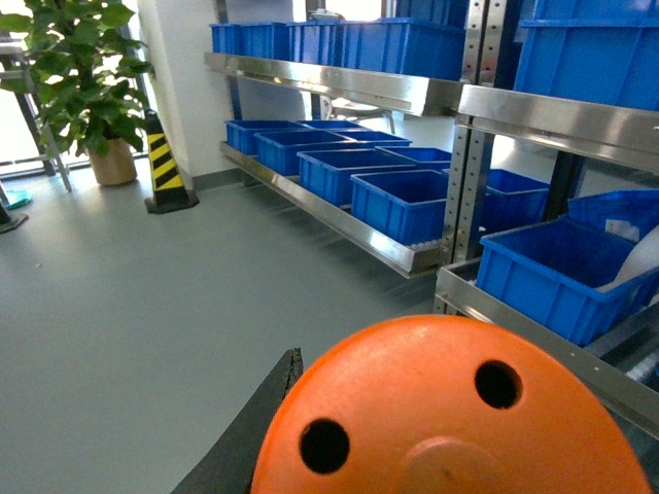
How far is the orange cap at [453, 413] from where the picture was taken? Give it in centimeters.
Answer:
7.2 centimeters
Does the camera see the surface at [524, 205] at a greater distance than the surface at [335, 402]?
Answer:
yes
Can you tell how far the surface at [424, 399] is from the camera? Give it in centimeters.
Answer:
7.4 centimeters
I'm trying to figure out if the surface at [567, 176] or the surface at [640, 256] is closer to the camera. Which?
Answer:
the surface at [640, 256]
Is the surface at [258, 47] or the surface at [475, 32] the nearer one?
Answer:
the surface at [475, 32]
